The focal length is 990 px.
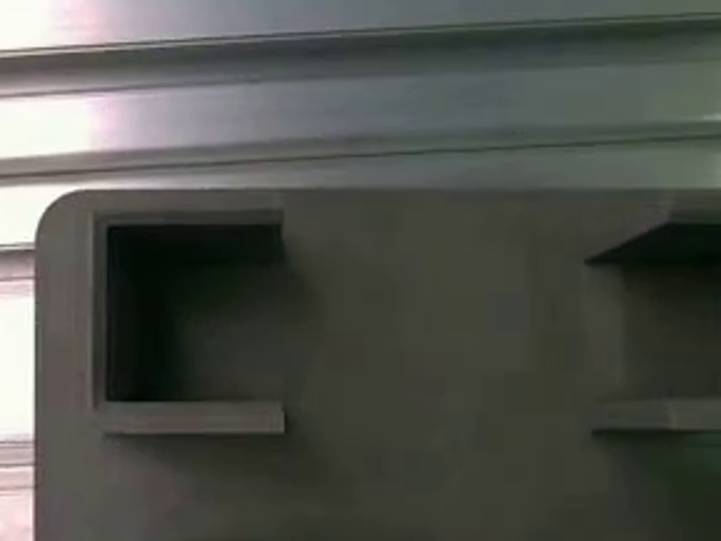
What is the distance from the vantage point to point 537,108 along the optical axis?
0.21 metres

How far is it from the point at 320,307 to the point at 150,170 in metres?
0.04

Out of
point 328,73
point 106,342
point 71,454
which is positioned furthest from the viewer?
point 328,73

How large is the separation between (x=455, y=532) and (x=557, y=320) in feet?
0.15

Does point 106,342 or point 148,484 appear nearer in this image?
point 106,342

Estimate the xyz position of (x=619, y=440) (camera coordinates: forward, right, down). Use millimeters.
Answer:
(198, 50, 33)

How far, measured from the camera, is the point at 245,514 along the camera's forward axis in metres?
0.19

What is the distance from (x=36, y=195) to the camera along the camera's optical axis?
0.20m

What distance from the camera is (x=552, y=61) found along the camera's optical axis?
0.705 feet

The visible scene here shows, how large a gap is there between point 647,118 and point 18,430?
0.470 feet

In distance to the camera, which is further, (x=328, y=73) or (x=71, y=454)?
(x=328, y=73)

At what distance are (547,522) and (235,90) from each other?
0.11 metres

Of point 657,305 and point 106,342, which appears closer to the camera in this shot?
point 106,342

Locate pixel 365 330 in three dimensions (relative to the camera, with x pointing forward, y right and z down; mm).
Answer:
(196, 1, 12)

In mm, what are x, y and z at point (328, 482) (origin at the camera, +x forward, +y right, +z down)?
(190, -6, 41)

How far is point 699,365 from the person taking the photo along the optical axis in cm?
20.2

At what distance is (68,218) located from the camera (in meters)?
0.19

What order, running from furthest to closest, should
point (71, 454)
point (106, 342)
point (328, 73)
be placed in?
point (328, 73) → point (71, 454) → point (106, 342)

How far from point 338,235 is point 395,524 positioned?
0.189 feet

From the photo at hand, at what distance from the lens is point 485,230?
0.20 metres

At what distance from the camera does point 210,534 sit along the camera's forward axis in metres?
0.19

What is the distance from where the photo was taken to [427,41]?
212mm

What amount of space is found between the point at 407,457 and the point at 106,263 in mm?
73
